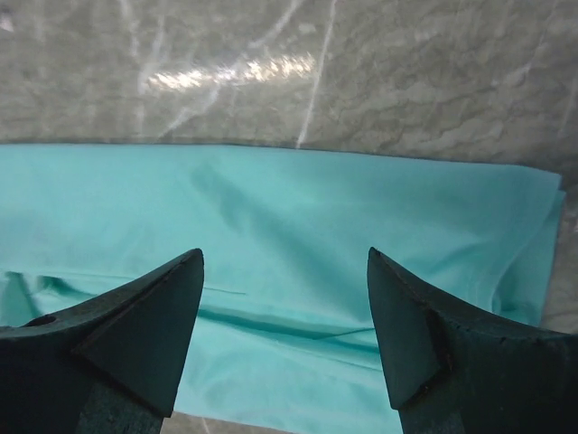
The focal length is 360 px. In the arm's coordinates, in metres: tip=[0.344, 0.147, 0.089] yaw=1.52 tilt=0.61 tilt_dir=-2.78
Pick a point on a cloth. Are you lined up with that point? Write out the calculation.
Cloth: at (285, 221)
Spot straight below the gripper: (319, 211)
Error right in the picture ~ -0.021 m
Error up in the picture ~ -0.008 m
Picture right, in the arm's axes = (cos(yaw), sin(yaw)) = (cos(1.52), sin(1.52)) = (0.051, 0.999)
Picture up, in the arm's axes = (-sin(yaw), cos(yaw)) = (-0.999, 0.051)
Move = error right * picture right + error up * picture up = -0.021 * (0.051, 0.999) + (-0.008) * (-0.999, 0.051) = (0.007, -0.021) m
New position = tip + move = (0.344, 0.147) + (0.007, -0.021) = (0.351, 0.126) m
Length of the move = sqrt(0.007**2 + (-0.021)**2) = 0.022 m
Lined up (within 0.02 m)? 0.022 >= 0.02, so no
